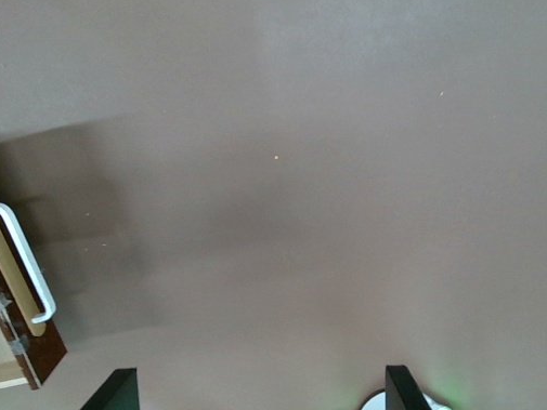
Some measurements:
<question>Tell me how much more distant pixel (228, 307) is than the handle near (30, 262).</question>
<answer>Roughly 16.5 cm.</answer>
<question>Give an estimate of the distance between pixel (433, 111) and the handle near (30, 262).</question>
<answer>About 57.5 cm apart.</answer>
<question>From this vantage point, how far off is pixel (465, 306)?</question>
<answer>Depth: 67.2 cm.</answer>
